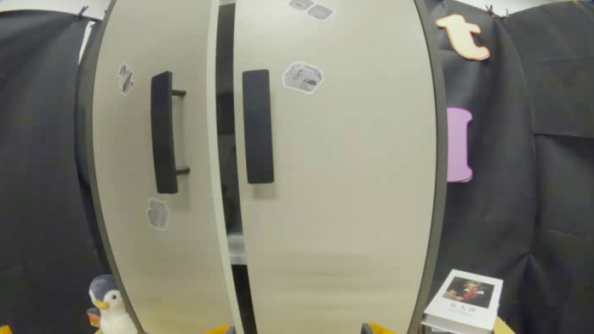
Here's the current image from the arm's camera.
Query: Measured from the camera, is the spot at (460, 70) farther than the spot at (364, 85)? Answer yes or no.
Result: Yes
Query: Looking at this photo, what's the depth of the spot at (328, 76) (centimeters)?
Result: 30.7
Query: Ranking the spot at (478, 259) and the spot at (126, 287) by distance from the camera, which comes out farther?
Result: spot at (478, 259)
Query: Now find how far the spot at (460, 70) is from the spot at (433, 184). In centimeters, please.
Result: 75.1
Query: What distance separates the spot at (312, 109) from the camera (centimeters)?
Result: 31.2
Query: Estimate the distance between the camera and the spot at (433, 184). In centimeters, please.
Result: 31.2
